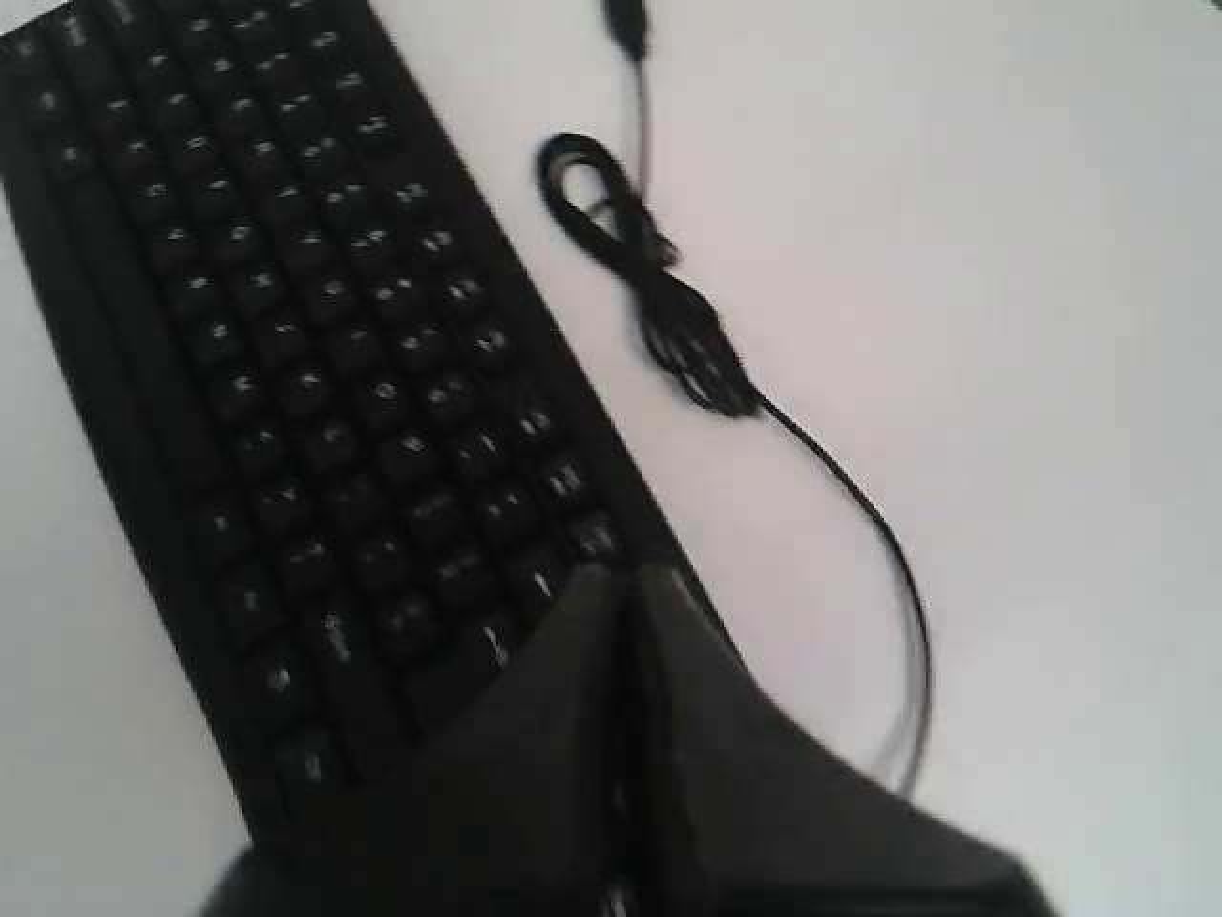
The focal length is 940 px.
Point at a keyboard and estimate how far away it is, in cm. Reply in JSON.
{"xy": [363, 457], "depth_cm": 27.5}
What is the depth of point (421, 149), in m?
0.307
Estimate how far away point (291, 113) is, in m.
0.312
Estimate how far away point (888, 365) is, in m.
0.301
